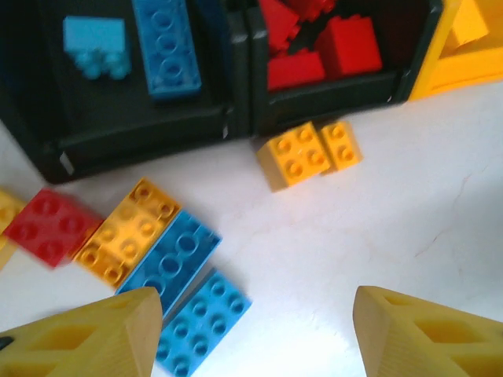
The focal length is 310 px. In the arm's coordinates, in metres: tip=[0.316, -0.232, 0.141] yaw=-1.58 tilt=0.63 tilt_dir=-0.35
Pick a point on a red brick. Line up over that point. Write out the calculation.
Red brick: pixel (47, 224)
Spot straight below the gripper: (214, 263)
Gap right in the picture ≈ -0.092 m
Gap up in the picture ≈ 0.026 m
Picture right, in the arm's axes = (cos(yaw), sin(yaw)) = (cos(-1.58), sin(-1.58)) = (-0.009, -1.000)
Picture up, in the arm's axes = (-sin(yaw), cos(yaw)) = (1.000, -0.009)
Move = gap right × picture right + gap up × picture up = -0.092 × (-0.009, -1.000) + 0.026 × (1.000, -0.009) = (0.027, 0.092) m
New position = tip + move = (0.316, -0.232) + (0.027, 0.092) = (0.343, -0.140) m
Distance to move = √(0.027² + 0.092²) = 0.096 m
Lined up already (within 0.02 m)? 0.096 ≥ 0.02, so no
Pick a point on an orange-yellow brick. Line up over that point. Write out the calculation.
Orange-yellow brick: pixel (126, 231)
Spot straight below the gripper: (214, 263)
Gap right in the picture ≈ -0.055 m
Gap up in the picture ≈ 0.022 m
Picture right, in the arm's axes = (cos(yaw), sin(yaw)) = (cos(-1.58), sin(-1.58)) = (-0.009, -1.000)
Picture up, in the arm's axes = (-sin(yaw), cos(yaw)) = (1.000, -0.009)
Move = gap right × picture right + gap up × picture up = -0.055 × (-0.009, -1.000) + 0.022 × (1.000, -0.009) = (0.022, 0.055) m
New position = tip + move = (0.316, -0.232) + (0.022, 0.055) = (0.338, -0.177) m
Distance to move = √(0.022² + 0.055²) = 0.059 m
Lined up already (within 0.02 m)? 0.059 ≥ 0.02, so no
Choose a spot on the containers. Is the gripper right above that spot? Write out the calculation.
Containers: pixel (236, 126)
Spot straight below the gripper: (214, 263)
Gap right in the picture ≈ 0.008 m
Gap up in the picture ≈ 0.085 m
Picture right, in the arm's axes = (cos(yaw), sin(yaw)) = (cos(-1.58), sin(-1.58)) = (-0.009, -1.000)
Picture up, in the arm's axes = (-sin(yaw), cos(yaw)) = (1.000, -0.009)
Move = gap right × picture right + gap up × picture up = 0.008 × (-0.009, -1.000) + 0.085 × (1.000, -0.009) = (0.085, -0.009) m
New position = tip + move = (0.316, -0.232) + (0.085, -0.009) = (0.401, -0.241) m
Distance to move = √(0.085² + (-0.009)²) = 0.085 m
Lined up (within 0.02 m)? 0.085 ≥ 0.02, so no
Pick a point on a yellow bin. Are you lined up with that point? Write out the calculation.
Yellow bin: pixel (464, 75)
Spot straight below the gripper: (214, 263)
Gap right in the picture ≈ 0.182 m
Gap up in the picture ≈ 0.138 m
Picture right, in the arm's axes = (cos(yaw), sin(yaw)) = (cos(-1.58), sin(-1.58)) = (-0.009, -1.000)
Picture up, in the arm's axes = (-sin(yaw), cos(yaw)) = (1.000, -0.009)
Move = gap right × picture right + gap up × picture up = 0.182 × (-0.009, -1.000) + 0.138 × (1.000, -0.009) = (0.136, -0.183) m
New position = tip + move = (0.316, -0.232) + (0.136, -0.183) = (0.452, -0.415) m
Distance to move = √(0.136² + (-0.183)²) = 0.228 m
Lined up (within 0.02 m)? 0.228 ≥ 0.02, so no
